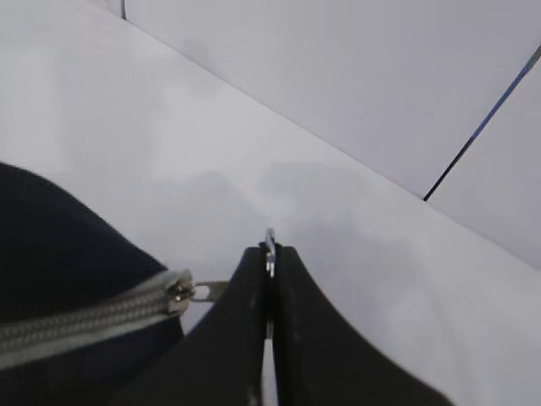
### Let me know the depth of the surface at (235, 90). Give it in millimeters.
Roughly 468 millimeters.

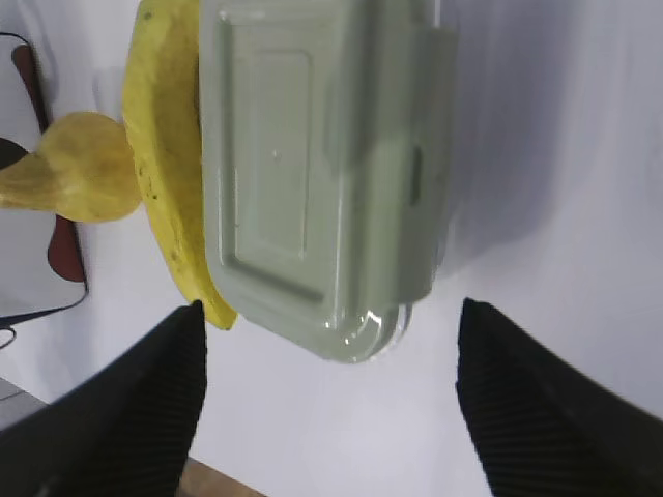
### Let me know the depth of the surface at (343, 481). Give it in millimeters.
Roughly 281 millimeters.

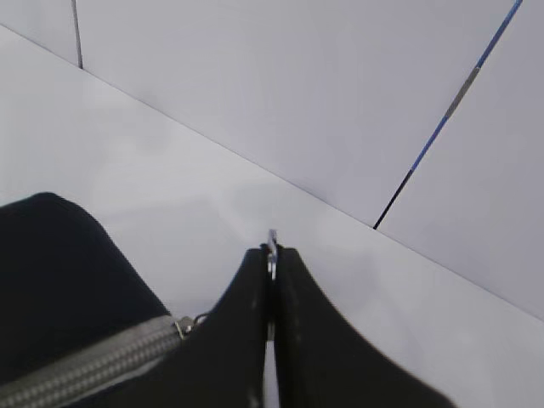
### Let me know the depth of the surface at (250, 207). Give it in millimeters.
Roughly 426 millimeters.

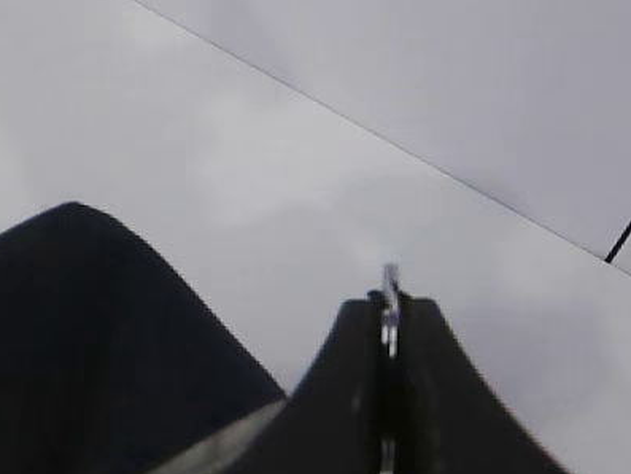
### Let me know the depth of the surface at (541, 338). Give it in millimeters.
Roughly 389 millimeters.

